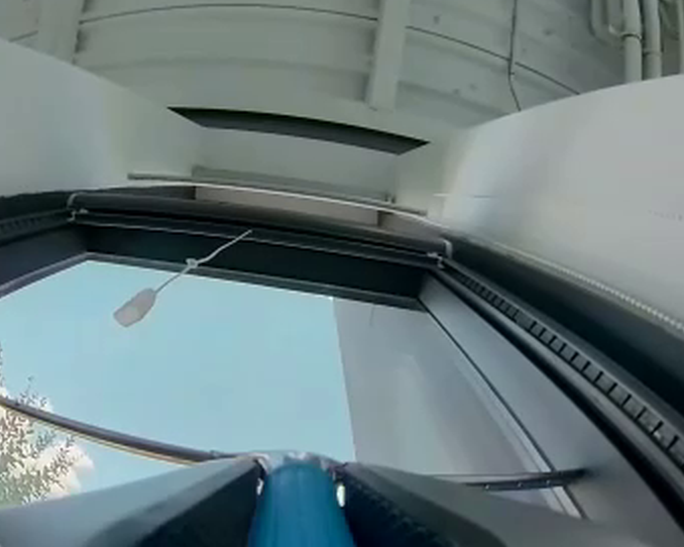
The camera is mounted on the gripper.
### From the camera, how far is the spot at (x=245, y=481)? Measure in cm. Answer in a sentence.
The spot at (x=245, y=481) sits 8.3 cm from the camera.

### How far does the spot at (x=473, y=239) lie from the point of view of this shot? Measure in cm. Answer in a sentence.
In this image, the depth of the spot at (x=473, y=239) is roughly 52.4 cm.

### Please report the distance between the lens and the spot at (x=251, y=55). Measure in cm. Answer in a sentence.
The depth of the spot at (x=251, y=55) is 128.3 cm.

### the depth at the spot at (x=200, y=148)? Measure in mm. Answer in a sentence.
From where the picture was taken, the spot at (x=200, y=148) is about 1073 mm away.

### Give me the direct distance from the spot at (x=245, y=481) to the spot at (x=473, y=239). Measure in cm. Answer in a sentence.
The spot at (x=245, y=481) and the spot at (x=473, y=239) sit about 52.9 cm from each other.

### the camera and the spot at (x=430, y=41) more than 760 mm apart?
yes

